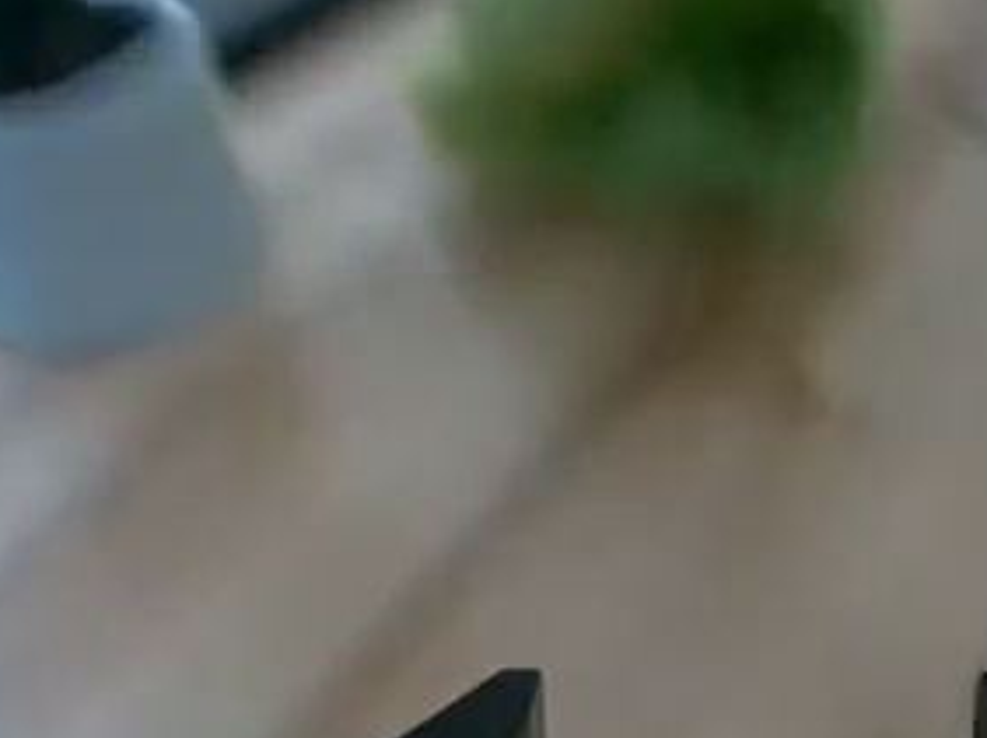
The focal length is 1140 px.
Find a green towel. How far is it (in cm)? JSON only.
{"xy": [652, 75], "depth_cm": 35.5}
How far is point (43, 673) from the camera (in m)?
0.264
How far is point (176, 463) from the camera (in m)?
0.311
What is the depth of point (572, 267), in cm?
36.5
